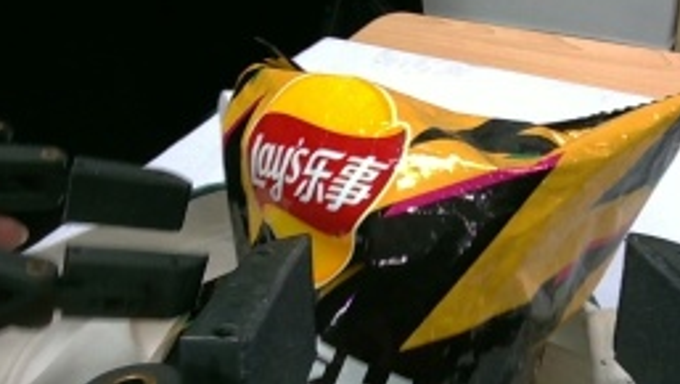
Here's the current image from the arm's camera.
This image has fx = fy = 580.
what is distance of the spot at (355, 157) to the camera
[cm] Roughly is fine.
13
what is distance of the spot at (80, 139) to the camera
[cm] Roughly is fine.
125
what is distance of the spot at (252, 96) to the camera
[cm] Roughly is fine.
17
